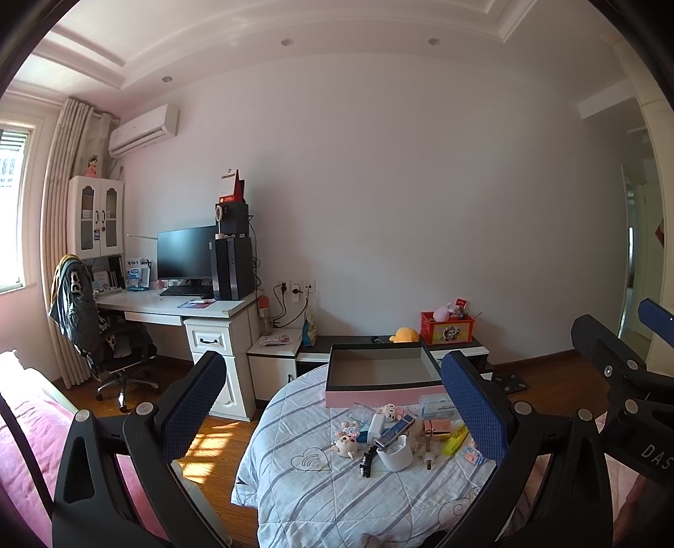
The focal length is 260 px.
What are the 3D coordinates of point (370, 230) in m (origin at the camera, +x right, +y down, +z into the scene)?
(0.256, -0.313, 1.683)

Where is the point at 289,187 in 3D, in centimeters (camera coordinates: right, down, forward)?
(-28.6, -61.5, 167.9)

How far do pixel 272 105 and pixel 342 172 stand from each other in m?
0.783

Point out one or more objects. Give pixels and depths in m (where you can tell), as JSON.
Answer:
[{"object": "open pink box", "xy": [381, 371], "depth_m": 0.693}, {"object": "white cup", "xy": [396, 455], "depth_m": 0.338}, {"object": "pig figurine", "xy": [346, 445], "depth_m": 0.382}, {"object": "white desk", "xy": [181, 306], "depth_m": 1.345}, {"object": "pink bed", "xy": [48, 444]}, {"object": "black clip", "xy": [367, 460], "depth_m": 0.364}]

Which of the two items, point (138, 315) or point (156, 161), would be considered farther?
point (156, 161)

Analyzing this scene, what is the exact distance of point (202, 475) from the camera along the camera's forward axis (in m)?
0.889

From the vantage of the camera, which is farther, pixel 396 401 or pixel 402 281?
pixel 402 281

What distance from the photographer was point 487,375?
1342 mm

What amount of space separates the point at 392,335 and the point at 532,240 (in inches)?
54.03

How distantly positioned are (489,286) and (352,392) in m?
1.614

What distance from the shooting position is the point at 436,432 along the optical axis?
1.283 feet

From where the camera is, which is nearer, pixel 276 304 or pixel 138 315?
pixel 138 315

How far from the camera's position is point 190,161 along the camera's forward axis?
5.612 feet

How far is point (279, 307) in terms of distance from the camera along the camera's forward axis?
1.781 meters

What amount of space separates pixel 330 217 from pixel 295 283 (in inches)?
19.74

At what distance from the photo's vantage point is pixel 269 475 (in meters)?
0.343

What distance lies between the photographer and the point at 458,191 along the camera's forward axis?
1602 mm

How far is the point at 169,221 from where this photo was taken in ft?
5.871
